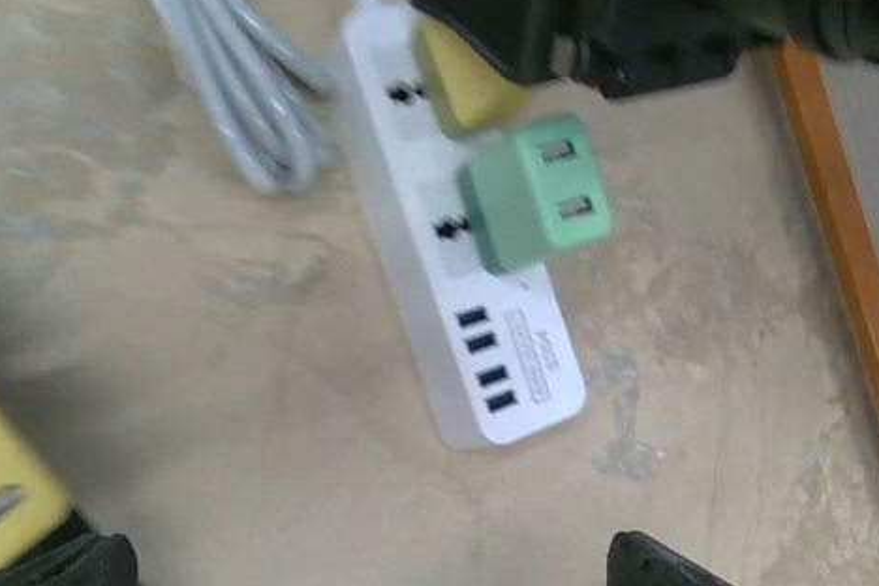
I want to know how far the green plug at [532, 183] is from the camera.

0.243 m

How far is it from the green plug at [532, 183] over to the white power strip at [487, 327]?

0.058 m

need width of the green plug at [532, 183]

0.046 m

